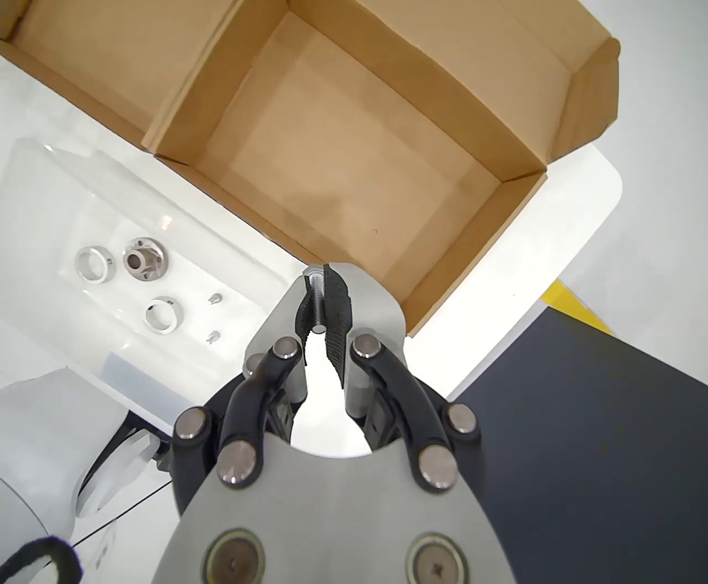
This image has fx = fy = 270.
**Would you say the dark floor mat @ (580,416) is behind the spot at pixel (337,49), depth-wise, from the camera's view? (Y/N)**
Y

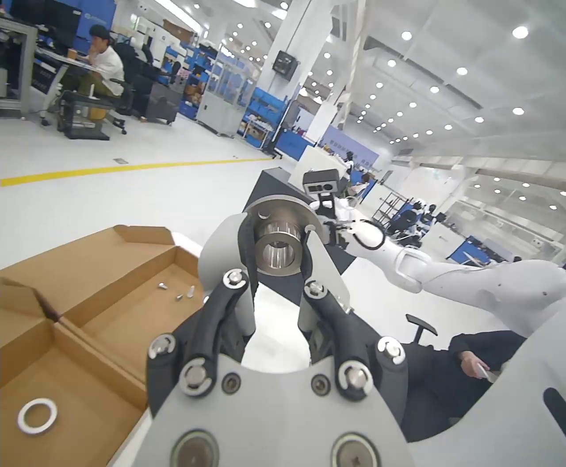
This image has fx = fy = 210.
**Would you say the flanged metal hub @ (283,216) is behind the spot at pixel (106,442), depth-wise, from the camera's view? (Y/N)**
N

